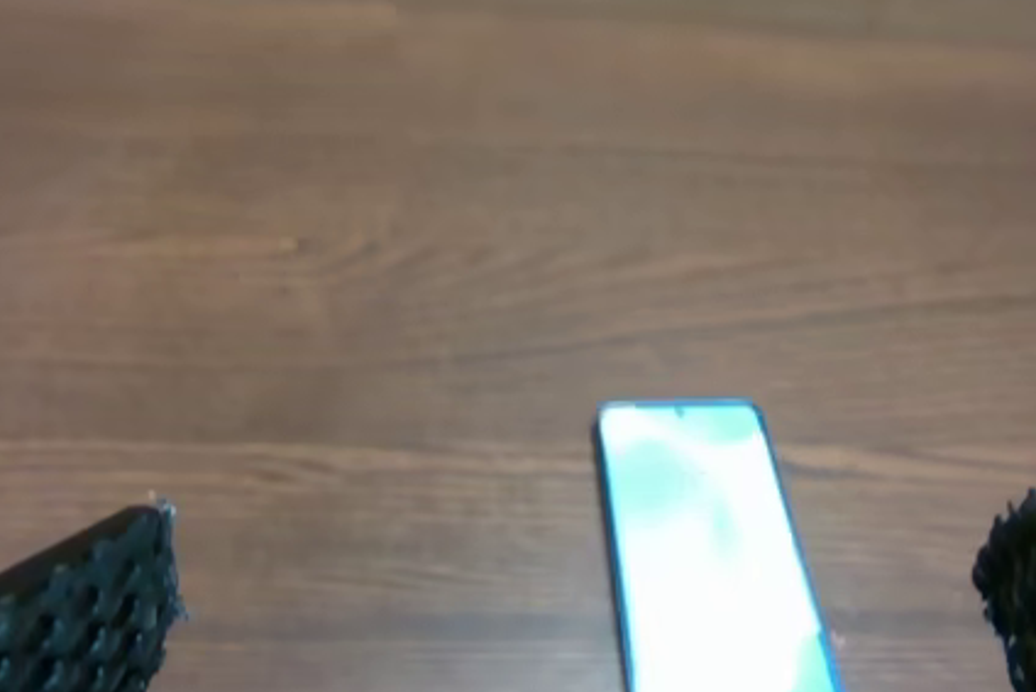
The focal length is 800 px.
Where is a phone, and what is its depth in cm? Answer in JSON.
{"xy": [729, 649], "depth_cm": 28.7}
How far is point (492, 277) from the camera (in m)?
0.407
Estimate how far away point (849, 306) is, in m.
0.419
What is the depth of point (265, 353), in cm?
36.1
